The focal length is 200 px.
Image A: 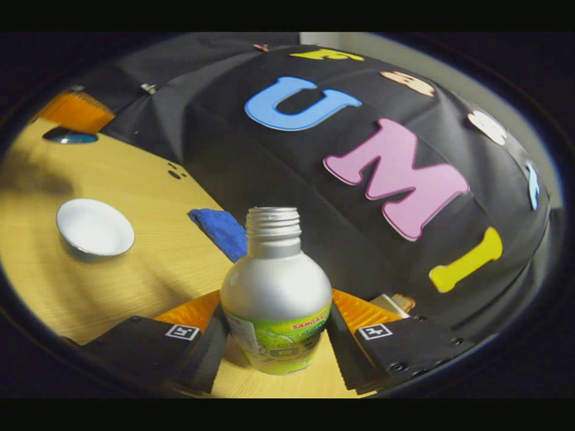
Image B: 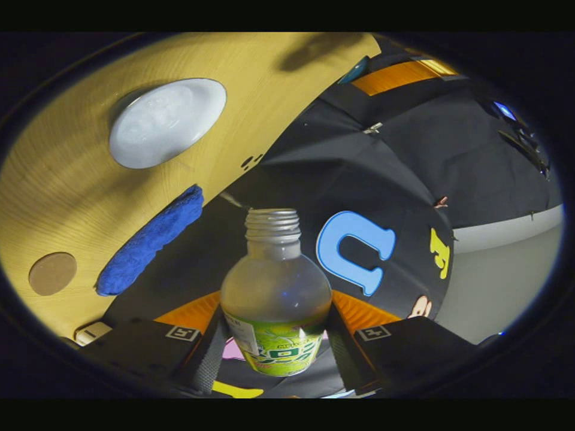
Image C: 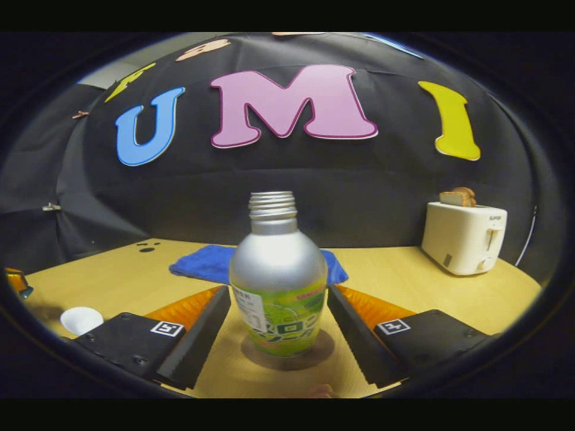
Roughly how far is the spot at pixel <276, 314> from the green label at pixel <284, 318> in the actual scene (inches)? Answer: The straight-line distance between the spot at pixel <276, 314> and the green label at pixel <284, 318> is 0.3 inches.
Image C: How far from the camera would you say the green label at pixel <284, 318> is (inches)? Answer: The green label at pixel <284, 318> appears at a camera distance of 4.2 inches.
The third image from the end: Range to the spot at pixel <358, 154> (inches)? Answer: The spot at pixel <358, 154> sits 19.0 inches from the camera.
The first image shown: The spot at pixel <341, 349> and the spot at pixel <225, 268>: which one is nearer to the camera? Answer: Of the spot at pixel <341, 349> and the spot at pixel <225, 268>, the one in front from the camera's view is the spot at pixel <341, 349>.
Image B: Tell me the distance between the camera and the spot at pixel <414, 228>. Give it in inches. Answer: From the lens, the spot at pixel <414, 228> is about 23.0 inches away.
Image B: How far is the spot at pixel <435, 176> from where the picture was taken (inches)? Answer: The range from the camera to the spot at pixel <435, 176> is 21.9 inches.
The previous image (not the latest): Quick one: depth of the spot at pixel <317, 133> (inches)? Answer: The camera's distance to the spot at pixel <317, 133> comes out to 23.6 inches.
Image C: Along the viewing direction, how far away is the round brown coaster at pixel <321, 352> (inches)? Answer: The distance between the lens and the round brown coaster at pixel <321, 352> is 5.9 inches.
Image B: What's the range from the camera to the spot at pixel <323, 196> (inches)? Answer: The camera is separated from the spot at pixel <323, 196> by 23.1 inches.
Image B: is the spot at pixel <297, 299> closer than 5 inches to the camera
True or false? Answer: True.
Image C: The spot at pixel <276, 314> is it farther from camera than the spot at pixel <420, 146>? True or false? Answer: False.
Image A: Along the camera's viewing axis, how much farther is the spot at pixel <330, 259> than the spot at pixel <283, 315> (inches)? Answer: Subtracting the depth of the spot at pixel <283, 315> from that of the spot at pixel <330, 259> gives 18.0 inches.
